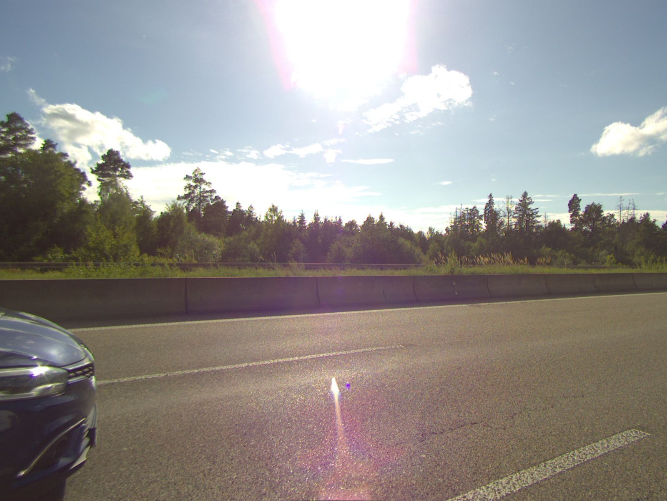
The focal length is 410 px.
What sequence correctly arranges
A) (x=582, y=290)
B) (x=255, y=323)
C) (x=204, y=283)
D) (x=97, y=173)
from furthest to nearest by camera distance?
1. (x=97, y=173)
2. (x=582, y=290)
3. (x=204, y=283)
4. (x=255, y=323)

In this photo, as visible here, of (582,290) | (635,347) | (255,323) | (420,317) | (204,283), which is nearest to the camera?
(635,347)

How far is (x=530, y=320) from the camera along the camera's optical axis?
30.2 ft

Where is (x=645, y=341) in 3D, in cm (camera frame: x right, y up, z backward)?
(555, -155, -719)

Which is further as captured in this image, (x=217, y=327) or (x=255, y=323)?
(x=255, y=323)

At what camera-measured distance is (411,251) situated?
257 ft

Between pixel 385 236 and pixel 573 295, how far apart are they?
63.2 meters

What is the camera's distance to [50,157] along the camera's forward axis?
5061 centimetres

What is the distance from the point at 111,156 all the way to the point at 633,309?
76.4m

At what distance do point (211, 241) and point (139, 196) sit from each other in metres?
22.9

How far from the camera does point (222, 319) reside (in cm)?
861

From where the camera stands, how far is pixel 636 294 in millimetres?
15963

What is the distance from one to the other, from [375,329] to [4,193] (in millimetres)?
54397

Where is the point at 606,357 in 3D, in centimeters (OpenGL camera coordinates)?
(413, -155, -613)

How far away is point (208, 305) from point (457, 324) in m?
5.77

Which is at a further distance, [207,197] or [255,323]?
[207,197]

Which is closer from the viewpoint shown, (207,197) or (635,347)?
(635,347)

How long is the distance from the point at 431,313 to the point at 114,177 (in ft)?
196

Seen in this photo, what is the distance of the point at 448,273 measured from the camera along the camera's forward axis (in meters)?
14.2

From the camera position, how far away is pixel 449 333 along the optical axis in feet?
24.8

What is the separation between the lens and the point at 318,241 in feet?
256

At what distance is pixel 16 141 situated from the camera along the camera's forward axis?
167 ft

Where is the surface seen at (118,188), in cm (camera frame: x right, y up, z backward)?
(-3017, 837, -5823)
